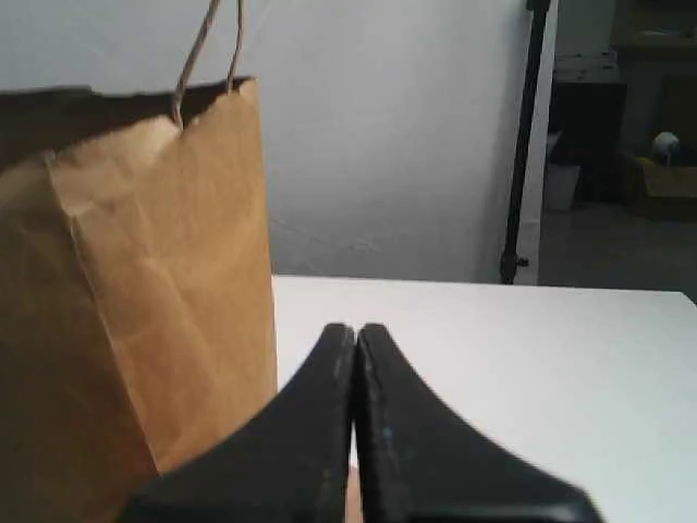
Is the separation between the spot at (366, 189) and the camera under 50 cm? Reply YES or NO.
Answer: NO.
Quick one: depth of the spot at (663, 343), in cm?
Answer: 57.1 cm.
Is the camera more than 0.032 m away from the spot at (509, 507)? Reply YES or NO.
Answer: YES.
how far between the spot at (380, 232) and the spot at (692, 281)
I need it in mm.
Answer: 2020 mm.
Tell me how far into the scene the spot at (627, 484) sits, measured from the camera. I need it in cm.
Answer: 39.0 cm.
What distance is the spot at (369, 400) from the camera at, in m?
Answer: 0.086 m.
